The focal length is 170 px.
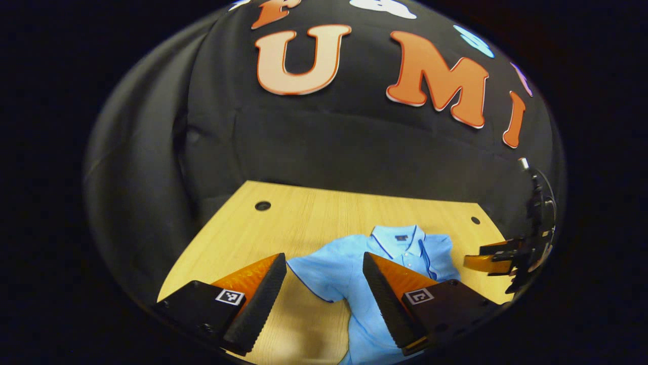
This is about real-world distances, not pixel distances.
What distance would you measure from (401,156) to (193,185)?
2.861ft

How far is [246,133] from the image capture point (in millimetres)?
496

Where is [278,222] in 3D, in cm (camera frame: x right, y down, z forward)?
(-12.7, 11.8, 43.0)

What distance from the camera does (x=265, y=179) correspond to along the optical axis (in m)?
0.613

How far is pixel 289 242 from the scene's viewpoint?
0.371 m

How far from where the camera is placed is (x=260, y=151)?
53.4 cm

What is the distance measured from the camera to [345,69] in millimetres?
330

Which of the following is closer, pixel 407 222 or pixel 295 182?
pixel 407 222

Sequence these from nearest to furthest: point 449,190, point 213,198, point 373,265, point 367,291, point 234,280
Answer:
point 234,280, point 373,265, point 367,291, point 449,190, point 213,198

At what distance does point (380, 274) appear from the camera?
10.2cm

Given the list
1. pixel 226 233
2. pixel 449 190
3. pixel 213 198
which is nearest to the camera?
pixel 226 233

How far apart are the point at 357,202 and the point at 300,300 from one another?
0.403 meters

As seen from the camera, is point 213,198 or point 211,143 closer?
point 211,143

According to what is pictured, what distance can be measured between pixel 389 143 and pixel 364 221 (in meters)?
0.282

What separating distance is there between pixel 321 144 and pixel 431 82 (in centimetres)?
42.2

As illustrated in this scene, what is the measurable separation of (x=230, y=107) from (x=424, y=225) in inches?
31.95

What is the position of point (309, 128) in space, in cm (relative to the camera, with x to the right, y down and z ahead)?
(-4.4, -19.6, 46.0)

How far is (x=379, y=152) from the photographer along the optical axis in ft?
1.585

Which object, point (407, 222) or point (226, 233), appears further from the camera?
point (407, 222)

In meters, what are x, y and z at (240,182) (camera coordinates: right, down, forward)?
(-0.367, -0.015, 0.642)

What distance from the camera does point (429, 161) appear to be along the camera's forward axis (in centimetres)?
47.3

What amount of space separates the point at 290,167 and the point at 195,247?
0.431m

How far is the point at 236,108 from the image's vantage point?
442mm
